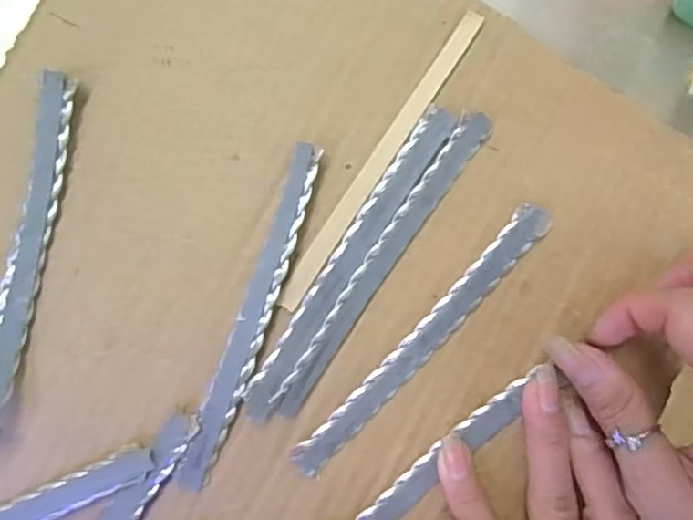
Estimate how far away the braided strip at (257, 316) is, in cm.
22.6
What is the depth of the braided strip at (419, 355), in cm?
23.3
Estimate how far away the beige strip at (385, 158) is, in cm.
23.0
